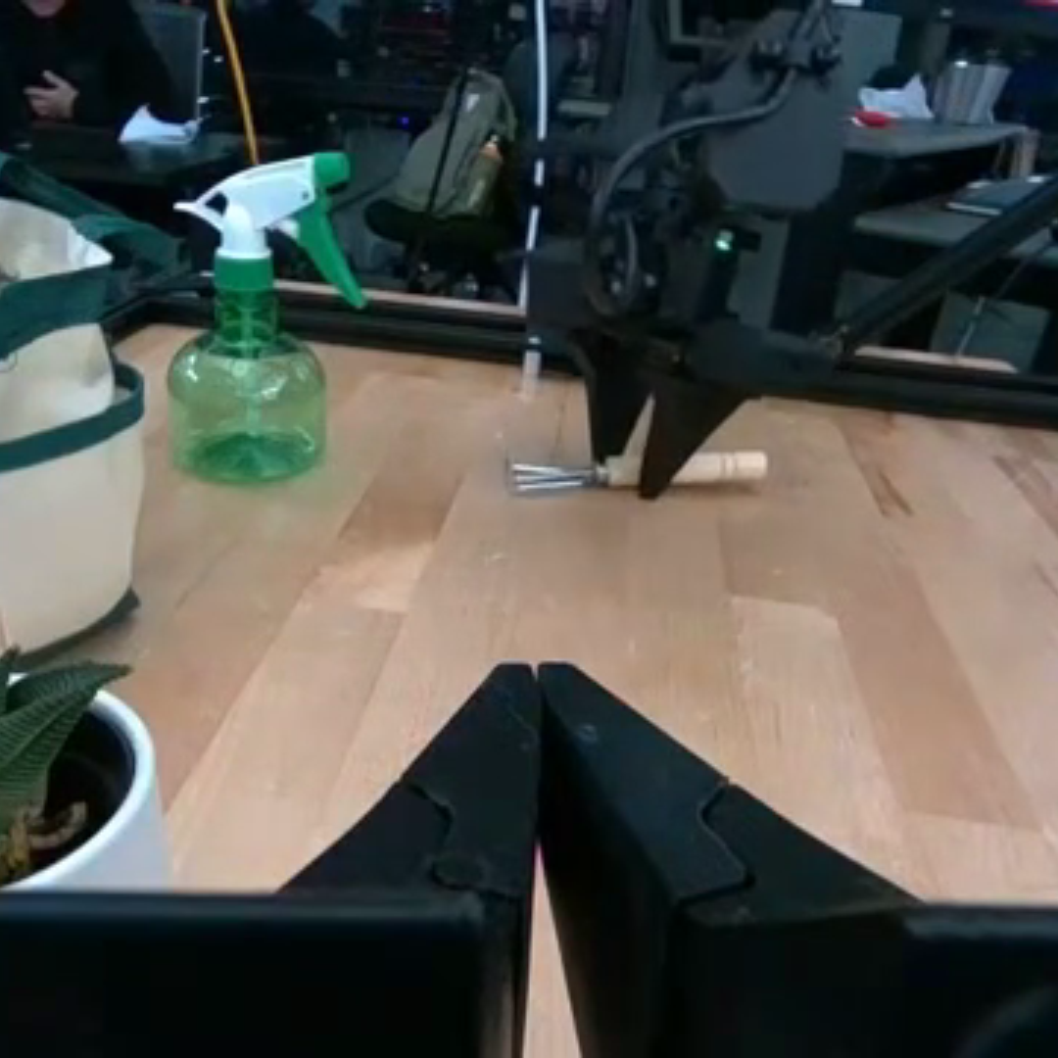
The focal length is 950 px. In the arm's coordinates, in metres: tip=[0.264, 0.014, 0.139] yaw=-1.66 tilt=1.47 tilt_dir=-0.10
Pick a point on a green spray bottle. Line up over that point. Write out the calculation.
Green spray bottle: pixel (245, 371)
Where the gripper would land: below the picture
Offset right in the picture ≈ -0.107 m
Offset up in the picture ≈ 0.394 m
Picture right, in the arm's axes = (cos(yaw), sin(yaw)) = (cos(-1.66), sin(-1.66)) = (-0.089, -0.996)
Picture up, in the arm's axes = (-sin(yaw), cos(yaw)) = (0.996, -0.089)
Move = offset right · picture right + offset up · picture up = -0.107 · (-0.089, -0.996) + 0.394 · (0.996, -0.089) = (0.402, 0.072) m
New position = tip + move = (0.264, 0.014) + (0.402, 0.072) = (0.666, 0.086) m
Distance to move = √(0.402² + 0.072²) = 0.408 m
Lined up before moving (within 0.02 m)? 0.408 ≥ 0.02, so no
